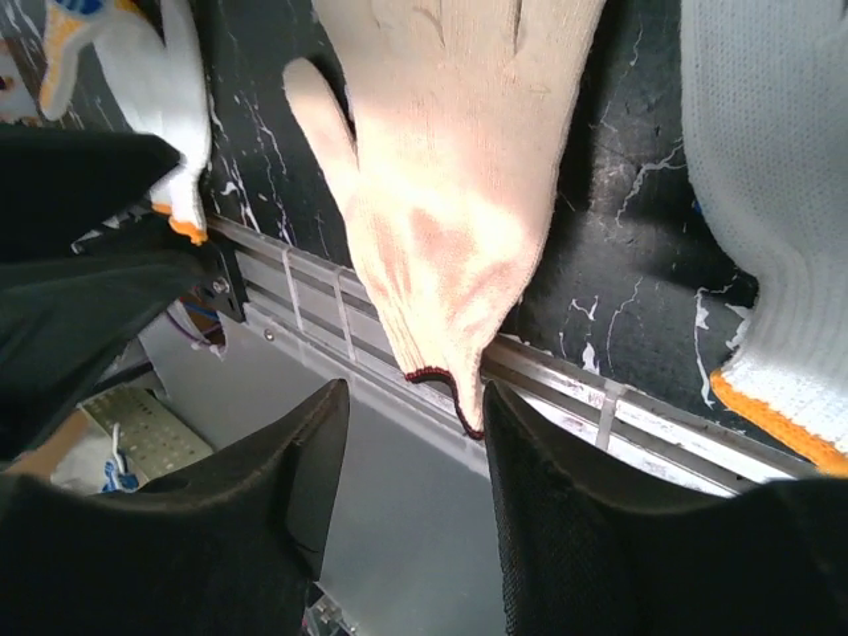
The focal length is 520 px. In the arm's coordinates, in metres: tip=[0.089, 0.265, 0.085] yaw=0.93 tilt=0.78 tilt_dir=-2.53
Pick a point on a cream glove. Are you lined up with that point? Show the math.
Cream glove: at (464, 85)
Going straight down, the gripper lands at: (555, 290)
Offset right in the image ≈ -0.040 m
Offset up in the image ≈ 0.066 m
Image right, in the arm's axes = (cos(yaw), sin(yaw)) = (cos(0.93), sin(0.93)) = (0.598, 0.802)
Image up, in the arm's axes = (-sin(yaw), cos(yaw)) = (-0.802, 0.598)
Move = offset right × image right + offset up × image up = -0.040 × (0.598, 0.802) + 0.066 × (-0.802, 0.598) = (-0.077, 0.007) m
Goal = tip + move = (0.089, 0.265) + (-0.077, 0.007) = (0.012, 0.272) m
Length of the move = √((-0.077)² + 0.007²) = 0.077 m
Lined up (within 0.02 m)? 0.077 ≥ 0.02, so no
